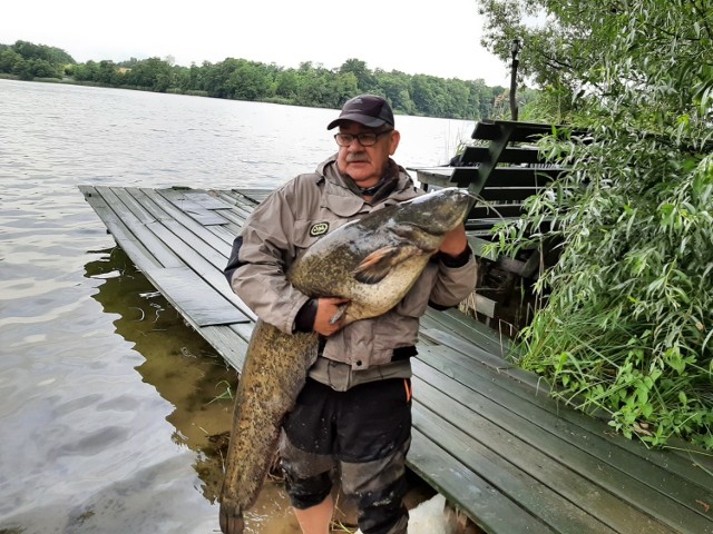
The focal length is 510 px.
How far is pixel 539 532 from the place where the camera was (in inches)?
84.0

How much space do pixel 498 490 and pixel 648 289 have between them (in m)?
1.31

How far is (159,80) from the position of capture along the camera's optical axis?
238ft

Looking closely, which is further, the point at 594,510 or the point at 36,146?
the point at 36,146

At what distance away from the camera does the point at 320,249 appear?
1.94m

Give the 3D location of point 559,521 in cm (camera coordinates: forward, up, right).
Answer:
(219, -108, 87)

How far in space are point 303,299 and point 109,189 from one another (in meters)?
9.05

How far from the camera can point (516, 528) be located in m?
2.15

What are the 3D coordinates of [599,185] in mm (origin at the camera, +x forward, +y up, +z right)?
(3438, 548, 1630)

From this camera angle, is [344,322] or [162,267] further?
[162,267]

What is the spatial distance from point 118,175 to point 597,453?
14036 millimetres

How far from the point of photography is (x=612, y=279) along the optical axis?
11.0 feet

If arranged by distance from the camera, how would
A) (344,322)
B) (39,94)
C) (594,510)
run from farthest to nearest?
1. (39,94)
2. (594,510)
3. (344,322)

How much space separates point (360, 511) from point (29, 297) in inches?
221

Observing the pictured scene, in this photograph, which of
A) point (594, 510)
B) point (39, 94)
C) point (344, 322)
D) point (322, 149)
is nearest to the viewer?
point (344, 322)

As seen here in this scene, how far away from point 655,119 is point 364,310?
8.06ft

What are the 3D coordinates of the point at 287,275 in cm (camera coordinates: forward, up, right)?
(204, -3, -27)

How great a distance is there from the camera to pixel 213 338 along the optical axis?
13.2 feet

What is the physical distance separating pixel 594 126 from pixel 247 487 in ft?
9.81

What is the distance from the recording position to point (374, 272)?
1870mm

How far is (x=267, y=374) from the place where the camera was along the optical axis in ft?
6.68

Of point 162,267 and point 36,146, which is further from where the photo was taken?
point 36,146

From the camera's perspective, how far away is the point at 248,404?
82.6 inches
